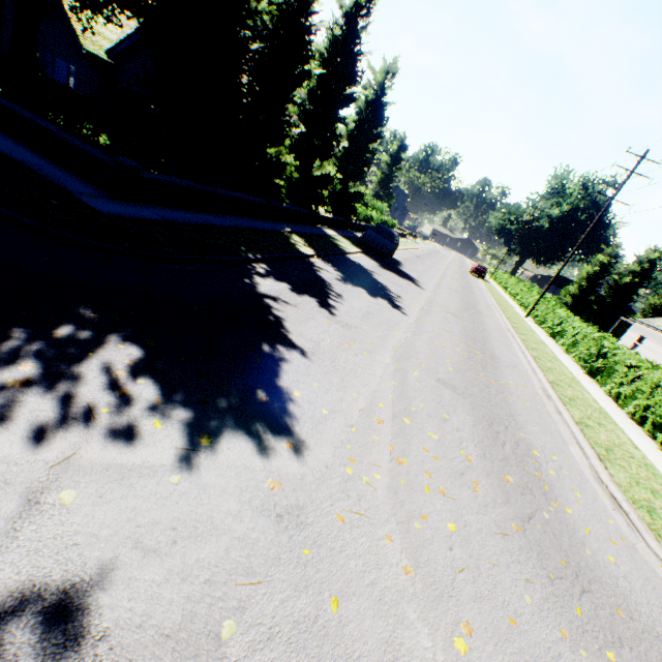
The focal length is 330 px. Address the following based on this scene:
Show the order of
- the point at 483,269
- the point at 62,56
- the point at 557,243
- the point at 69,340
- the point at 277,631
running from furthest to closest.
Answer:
the point at 557,243 > the point at 483,269 > the point at 62,56 > the point at 69,340 > the point at 277,631

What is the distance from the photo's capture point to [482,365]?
9.37 m

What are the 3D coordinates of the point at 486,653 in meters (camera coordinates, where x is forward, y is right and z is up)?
(2.55, 1.20, -2.48)

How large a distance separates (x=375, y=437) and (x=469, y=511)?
133 cm

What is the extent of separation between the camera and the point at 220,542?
2.44 meters

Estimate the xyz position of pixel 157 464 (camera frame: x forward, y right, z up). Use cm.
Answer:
(275, -144, -111)

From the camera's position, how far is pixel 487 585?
3.08 meters

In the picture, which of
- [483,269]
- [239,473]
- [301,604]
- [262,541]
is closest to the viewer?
[301,604]

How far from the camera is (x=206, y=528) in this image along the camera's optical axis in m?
2.49

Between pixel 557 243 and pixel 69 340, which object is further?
pixel 557 243

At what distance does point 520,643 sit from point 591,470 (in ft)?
16.5

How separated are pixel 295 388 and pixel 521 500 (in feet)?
11.2

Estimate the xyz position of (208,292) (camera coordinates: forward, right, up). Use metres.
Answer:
(5.98, -2.22, 0.70)

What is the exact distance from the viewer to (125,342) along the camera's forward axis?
388cm

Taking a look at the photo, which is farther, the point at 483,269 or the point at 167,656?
the point at 483,269

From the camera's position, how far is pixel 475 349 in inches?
419

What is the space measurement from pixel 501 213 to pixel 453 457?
80102 millimetres

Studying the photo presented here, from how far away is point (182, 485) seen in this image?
269 centimetres

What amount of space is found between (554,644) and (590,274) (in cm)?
6102

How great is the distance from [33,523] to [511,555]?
4.23 m

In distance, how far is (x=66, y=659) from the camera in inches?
65.7

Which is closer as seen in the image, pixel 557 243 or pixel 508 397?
pixel 508 397

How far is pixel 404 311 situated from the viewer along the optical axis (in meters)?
11.0
